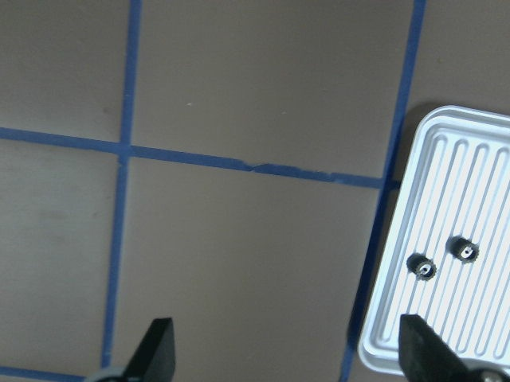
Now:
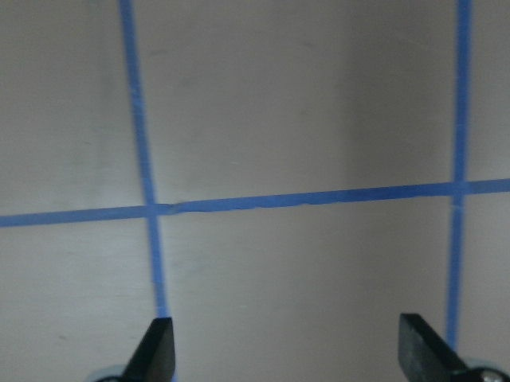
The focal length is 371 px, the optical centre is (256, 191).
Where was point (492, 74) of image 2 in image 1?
[153, 38]
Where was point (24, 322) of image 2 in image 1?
out of view
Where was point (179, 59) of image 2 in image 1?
out of view
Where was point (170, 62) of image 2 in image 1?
out of view
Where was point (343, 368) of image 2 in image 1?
out of view
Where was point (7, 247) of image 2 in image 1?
out of view
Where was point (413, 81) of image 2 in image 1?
[86, 22]
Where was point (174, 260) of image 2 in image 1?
out of view
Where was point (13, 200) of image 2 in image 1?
out of view
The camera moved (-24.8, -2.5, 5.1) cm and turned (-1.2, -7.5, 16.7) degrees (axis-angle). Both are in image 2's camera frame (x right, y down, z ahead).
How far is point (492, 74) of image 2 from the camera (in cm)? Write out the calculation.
Same point in image 1: (153, 38)
Lens distortion: small
Without the rotation = (153, 38) rotated by (1.2, 7.5, -16.7) degrees = (163, 63)
Shift in x = 163 - 492 = -329 px
Pixels from centre = 163 - 256 = -93 px
Depth = (focal length × move right - pixels from centre × move ahead) / shift = (371 × (-24.8) - (-93) × 5.1) / (-329) = (-9200.8 - (-474.3)) / (-329) = -8726.5 / (-329) = 26.5 cm
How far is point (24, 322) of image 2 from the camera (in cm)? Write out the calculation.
Same point in image 1: out of view, so can't triangulate
Estimated depth ≈ 32.5 cm
